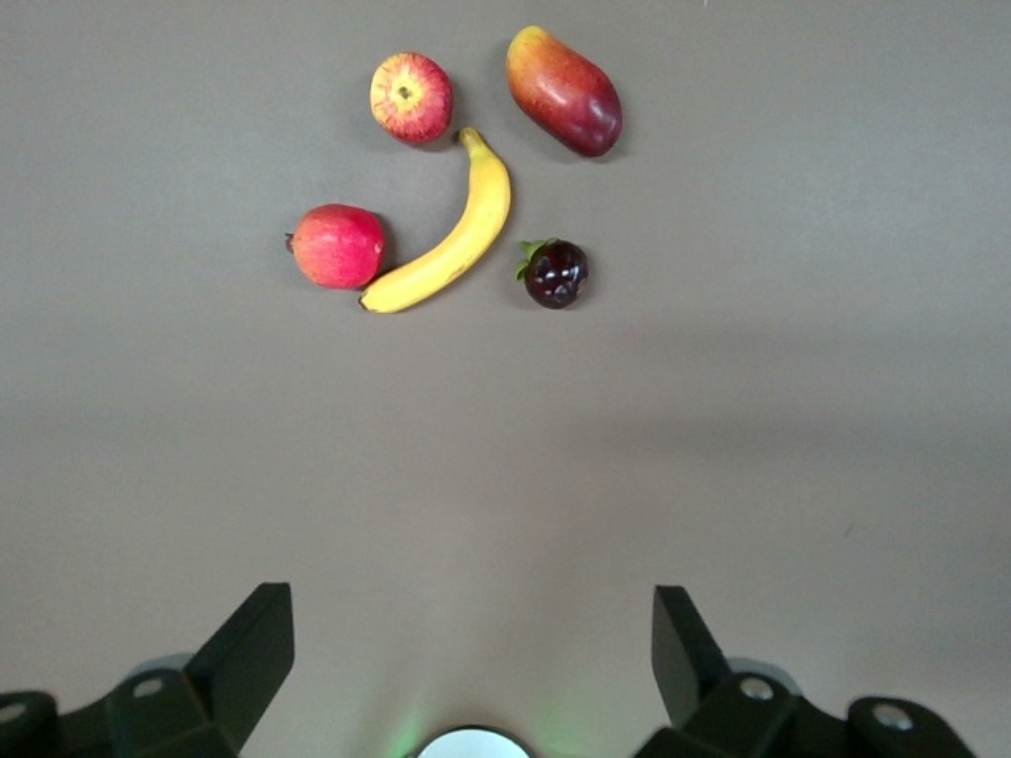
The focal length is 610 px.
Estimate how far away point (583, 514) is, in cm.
64.1
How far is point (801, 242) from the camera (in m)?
0.572
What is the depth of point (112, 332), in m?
0.618
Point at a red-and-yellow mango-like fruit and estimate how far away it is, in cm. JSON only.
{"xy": [559, 87], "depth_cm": 50.1}
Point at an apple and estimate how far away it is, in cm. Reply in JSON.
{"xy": [413, 87], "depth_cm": 50.3}
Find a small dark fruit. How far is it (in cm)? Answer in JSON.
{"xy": [553, 272], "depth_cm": 53.9}
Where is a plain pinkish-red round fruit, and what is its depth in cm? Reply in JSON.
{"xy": [338, 240], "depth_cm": 52.5}
